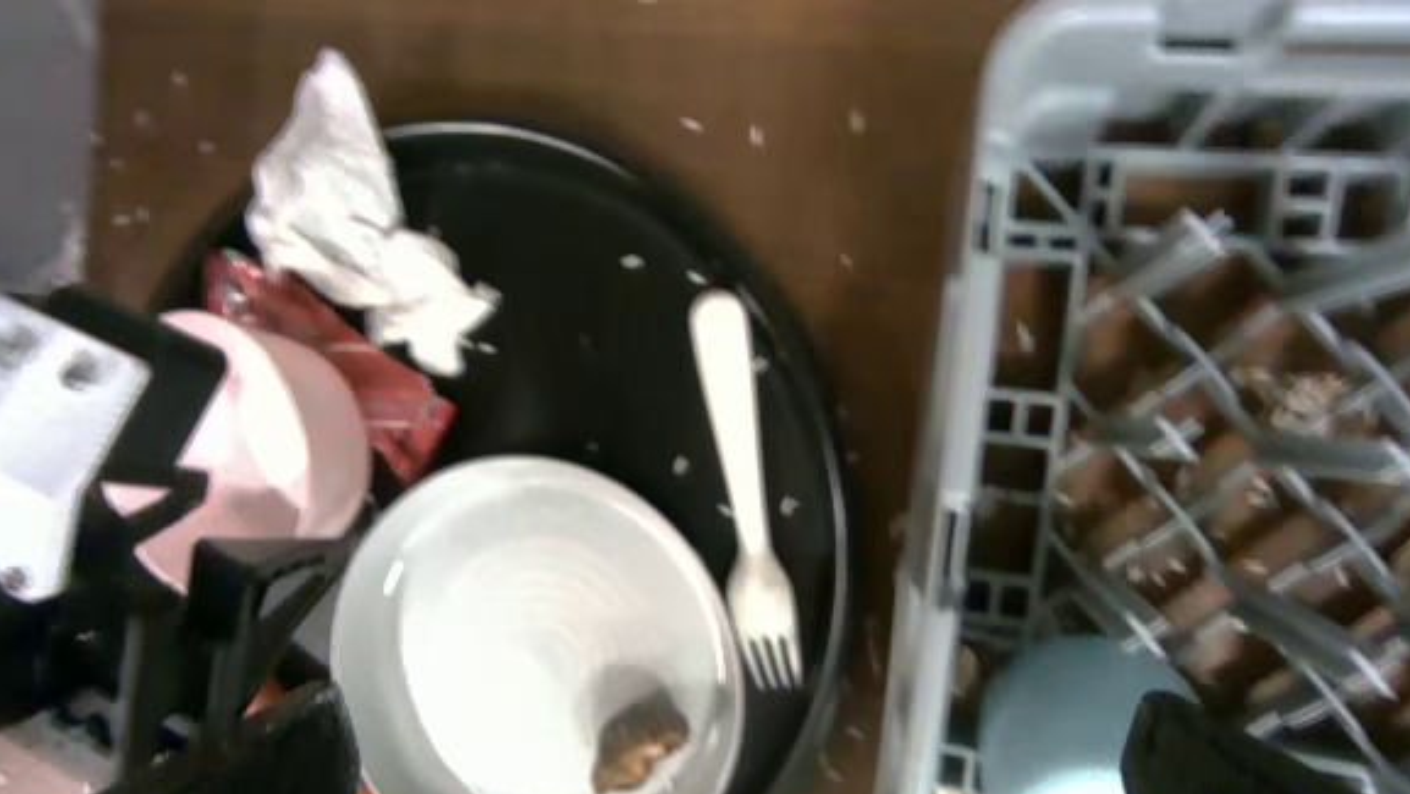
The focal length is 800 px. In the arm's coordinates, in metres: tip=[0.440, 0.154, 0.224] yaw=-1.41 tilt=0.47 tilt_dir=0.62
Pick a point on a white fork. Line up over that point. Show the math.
White fork: pixel (761, 594)
Going straight down, the gripper lands at: (855, 524)
Gap right in the picture ≈ -0.036 m
Gap up in the picture ≈ -0.029 m
Picture right, in the arm's axes = (cos(yaw), sin(yaw)) = (cos(-1.41), sin(-1.41)) = (0.160, -0.987)
Picture up, in the arm's axes = (-sin(yaw), cos(yaw)) = (0.987, 0.160)
Move = gap right × picture right + gap up × picture up = -0.036 × (0.160, -0.987) + (-0.029) × (0.987, 0.160) = (-0.034, 0.031) m
New position = tip + move = (0.440, 0.154) + (-0.034, 0.031) = (0.406, 0.185) m
Distance to move = √((-0.034)² + 0.031²) = 0.046 m
Lined up before moving (within 0.02 m)? 0.046 ≥ 0.02, so no
